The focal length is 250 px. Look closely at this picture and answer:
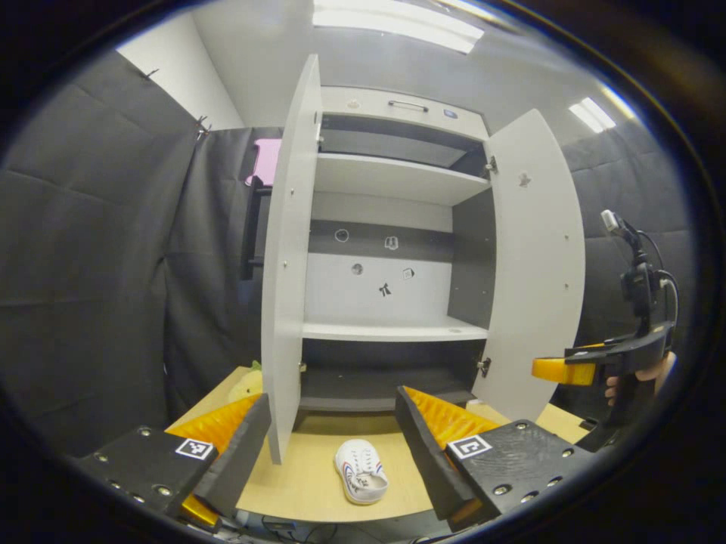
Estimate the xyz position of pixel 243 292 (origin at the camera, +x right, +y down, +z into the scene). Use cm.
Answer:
(-45.4, 8.8, 84.3)

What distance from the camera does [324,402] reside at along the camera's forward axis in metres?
0.478

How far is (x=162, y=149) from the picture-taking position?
0.647 m

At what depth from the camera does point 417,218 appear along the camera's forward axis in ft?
2.524

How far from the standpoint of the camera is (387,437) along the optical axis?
0.475 metres

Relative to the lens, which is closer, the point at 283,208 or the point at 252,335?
the point at 283,208

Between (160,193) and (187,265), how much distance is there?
383mm

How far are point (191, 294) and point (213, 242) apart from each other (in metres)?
0.263

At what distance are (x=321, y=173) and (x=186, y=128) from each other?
35.41 inches

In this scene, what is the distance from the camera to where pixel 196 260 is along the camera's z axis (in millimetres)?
808

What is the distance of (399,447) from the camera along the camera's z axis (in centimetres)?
42.6

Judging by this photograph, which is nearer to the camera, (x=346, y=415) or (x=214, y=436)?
(x=214, y=436)

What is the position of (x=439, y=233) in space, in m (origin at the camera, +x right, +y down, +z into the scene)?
(0.259, -0.145, 0.780)

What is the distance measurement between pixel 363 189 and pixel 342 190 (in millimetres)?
68

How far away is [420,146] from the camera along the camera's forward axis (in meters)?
0.663

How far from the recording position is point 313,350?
0.724 metres

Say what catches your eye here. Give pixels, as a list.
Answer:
- bench (302, 491)
- white shoe (361, 471)

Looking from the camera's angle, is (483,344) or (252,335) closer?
(483,344)
